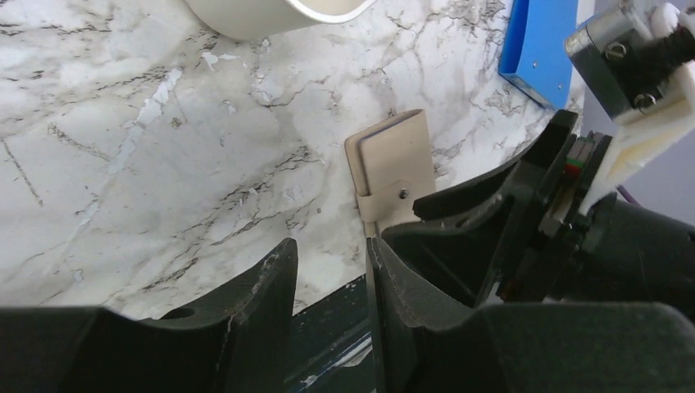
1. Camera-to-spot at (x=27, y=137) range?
0.143m
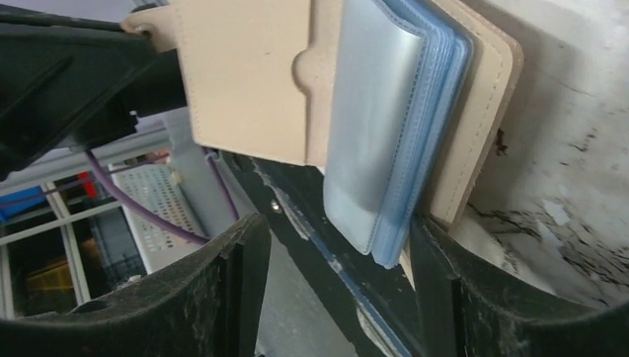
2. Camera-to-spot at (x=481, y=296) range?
0.073m
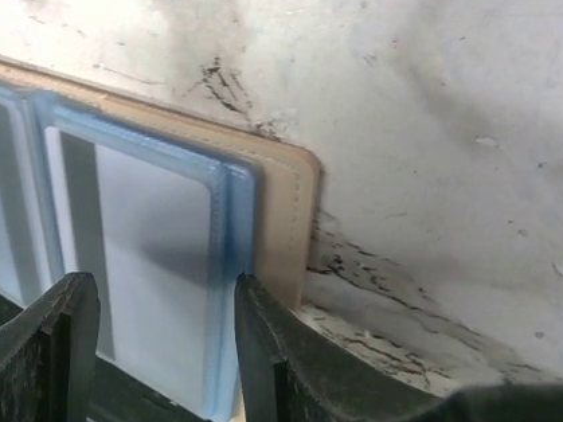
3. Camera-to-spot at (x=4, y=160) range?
0.170m
